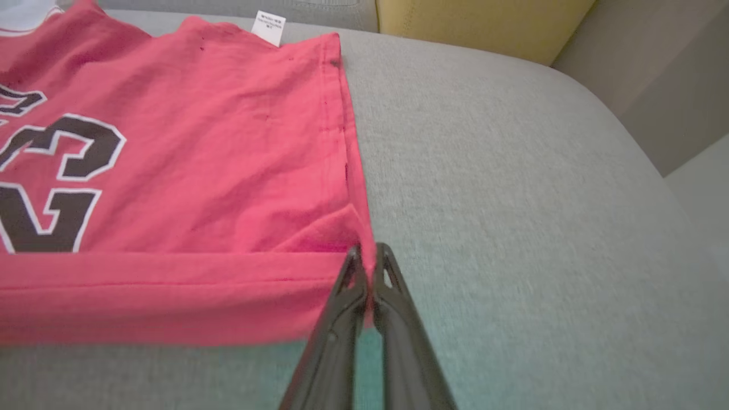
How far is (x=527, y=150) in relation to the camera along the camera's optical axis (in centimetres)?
24.4

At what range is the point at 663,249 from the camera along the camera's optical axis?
21.3 cm

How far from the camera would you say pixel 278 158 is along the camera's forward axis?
186 mm

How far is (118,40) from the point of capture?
0.712 feet

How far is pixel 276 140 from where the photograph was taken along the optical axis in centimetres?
19.7

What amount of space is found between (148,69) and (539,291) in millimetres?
319

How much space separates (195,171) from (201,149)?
0.019 m

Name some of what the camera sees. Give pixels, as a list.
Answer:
- hem (171, 295)

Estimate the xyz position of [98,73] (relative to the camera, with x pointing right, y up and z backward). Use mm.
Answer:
(-197, 115, -198)

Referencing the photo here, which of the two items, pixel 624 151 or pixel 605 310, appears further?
pixel 624 151

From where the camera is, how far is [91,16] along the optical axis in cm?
20.9

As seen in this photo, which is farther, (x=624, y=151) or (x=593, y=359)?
(x=624, y=151)

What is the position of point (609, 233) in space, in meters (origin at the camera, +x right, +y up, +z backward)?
(0.187, -0.004, -0.210)

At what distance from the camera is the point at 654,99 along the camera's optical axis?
37.4 centimetres

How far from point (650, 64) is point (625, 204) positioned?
30.0 cm

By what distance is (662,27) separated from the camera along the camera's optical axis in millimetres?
343

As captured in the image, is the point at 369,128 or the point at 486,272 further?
the point at 369,128

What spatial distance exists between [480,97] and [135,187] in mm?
299
